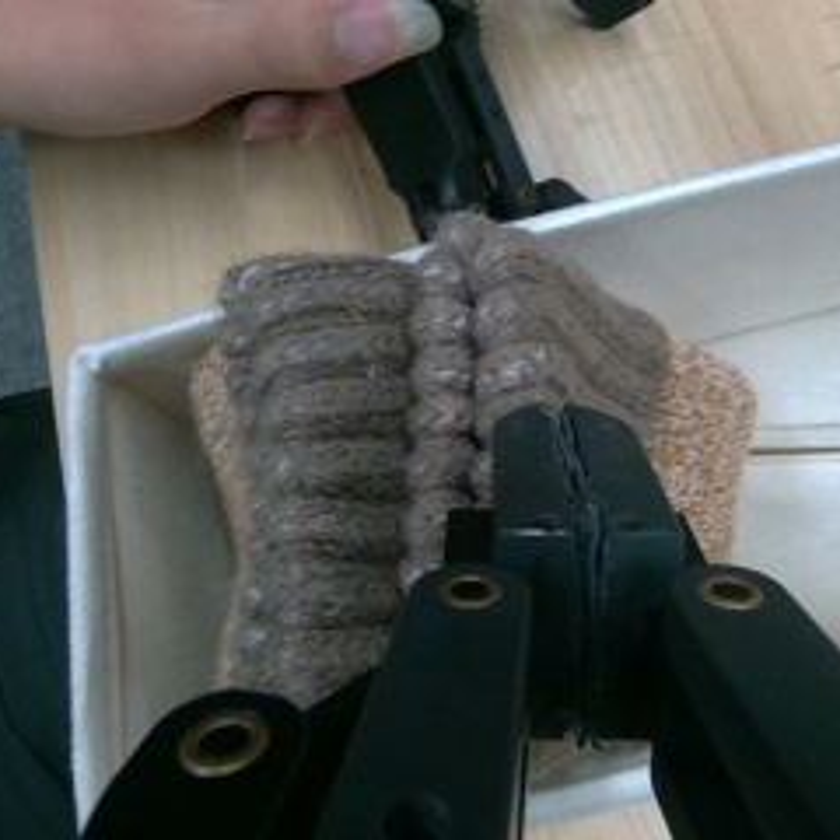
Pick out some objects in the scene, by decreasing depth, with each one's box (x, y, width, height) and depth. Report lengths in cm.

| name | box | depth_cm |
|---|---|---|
| brown knitted fabric | [196, 256, 220, 451] | 13.5 |
| gray knitted hat | [192, 214, 564, 490] | 13.4 |

